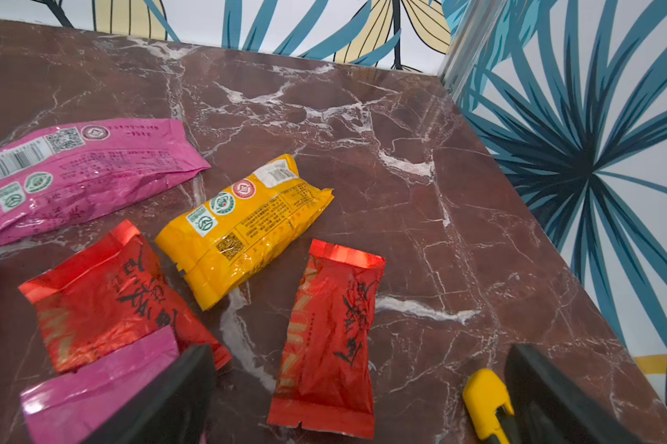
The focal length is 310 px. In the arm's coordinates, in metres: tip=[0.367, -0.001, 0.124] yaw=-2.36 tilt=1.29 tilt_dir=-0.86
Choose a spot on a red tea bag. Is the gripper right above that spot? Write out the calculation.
Red tea bag: at (322, 399)
Spot straight below the gripper: (314, 430)
Offset right in the picture ≈ 0.003 m
Offset up in the picture ≈ 0.013 m
Picture right, in the arm's axes = (cos(yaw), sin(yaw)) = (cos(-2.36), sin(-2.36)) = (-0.710, -0.704)
Picture up, in the arm's axes = (-sin(yaw), cos(yaw)) = (0.704, -0.710)
Move = offset right × picture right + offset up × picture up = 0.003 × (-0.710, -0.704) + 0.013 × (0.704, -0.710) = (0.007, -0.011) m
Target = tip + move = (0.367, -0.001) + (0.007, -0.011) = (0.374, -0.012) m
Length of the move = √(0.007² + (-0.011)²) = 0.013 m
Lined up (within 0.02 m)? 0.013 < 0.02, so yes
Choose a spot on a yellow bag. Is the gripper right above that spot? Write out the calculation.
Yellow bag: at (220, 242)
Spot straight below the gripper: (314, 430)
Offset right in the picture ≈ -0.070 m
Offset up in the picture ≈ 0.082 m
Picture right, in the arm's axes = (cos(yaw), sin(yaw)) = (cos(-2.36), sin(-2.36)) = (-0.710, -0.704)
Picture up, in the arm's axes = (-sin(yaw), cos(yaw)) = (0.704, -0.710)
Move = offset right × picture right + offset up × picture up = -0.070 × (-0.710, -0.704) + 0.082 × (0.704, -0.710) = (0.107, -0.009) m
Target = tip + move = (0.367, -0.001) + (0.107, -0.009) = (0.474, -0.010) m
Length of the move = √(0.107² + (-0.009)²) = 0.107 m
Lined up (within 0.02 m)? 0.107 ≥ 0.02, so no
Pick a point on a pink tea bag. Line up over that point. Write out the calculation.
Pink tea bag: at (73, 171)
Spot straight below the gripper: (314, 430)
Offset right in the picture ≈ -0.167 m
Offset up in the picture ≈ 0.110 m
Picture right, in the arm's axes = (cos(yaw), sin(yaw)) = (cos(-2.36), sin(-2.36)) = (-0.710, -0.704)
Picture up, in the arm's axes = (-sin(yaw), cos(yaw)) = (0.704, -0.710)
Move = offset right × picture right + offset up × picture up = -0.167 × (-0.710, -0.704) + 0.110 × (0.704, -0.710) = (0.196, 0.039) m
Target = tip + move = (0.367, -0.001) + (0.196, 0.039) = (0.563, 0.038) m
Length of the move = √(0.196² + 0.039²) = 0.200 m
Lined up before the move (within 0.02 m)? 0.200 ≥ 0.02, so no
